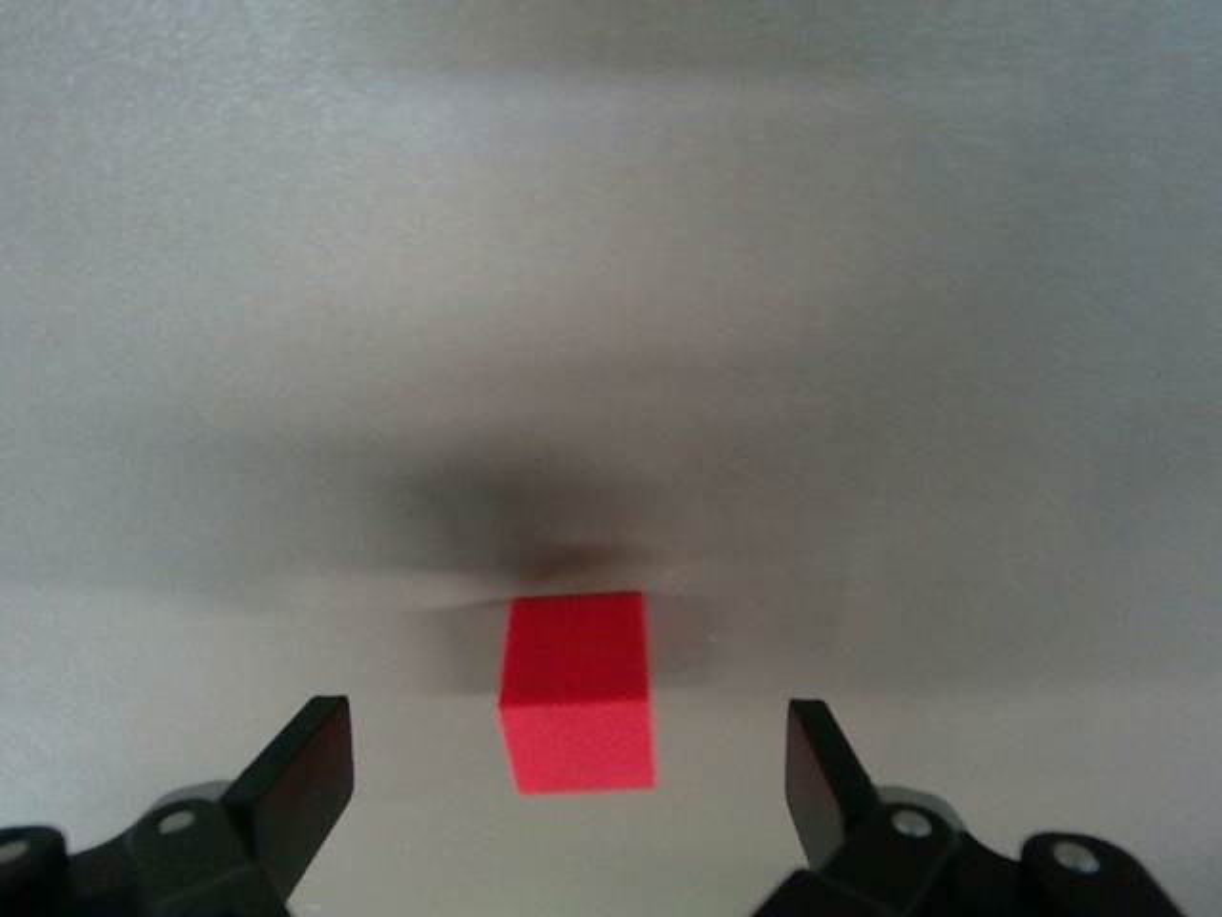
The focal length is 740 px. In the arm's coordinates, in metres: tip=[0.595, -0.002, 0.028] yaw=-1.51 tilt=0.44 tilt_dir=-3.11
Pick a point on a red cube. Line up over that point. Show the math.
Red cube: pixel (577, 692)
Going straight down, the gripper lands at: (571, 730)
Gap right in the picture ≈ 0.002 m
Gap up in the picture ≈ 0.009 m
Picture right, in the arm's axes = (cos(yaw), sin(yaw)) = (cos(-1.51), sin(-1.51)) = (0.061, -0.998)
Picture up, in the arm's axes = (-sin(yaw), cos(yaw)) = (0.998, 0.061)
Move = gap right * picture right + gap up * picture up = 0.002 * (0.061, -0.998) + 0.009 * (0.998, 0.061) = (0.009, -0.001) m
New position = tip + move = (0.595, -0.002) + (0.009, -0.001) = (0.604, -0.003) m
Distance to move = sqrt(0.009^2 + (-0.001)^2) = 0.009 m
Lined up to begin with (within 0.02 m)? 0.009 < 0.02, so yes
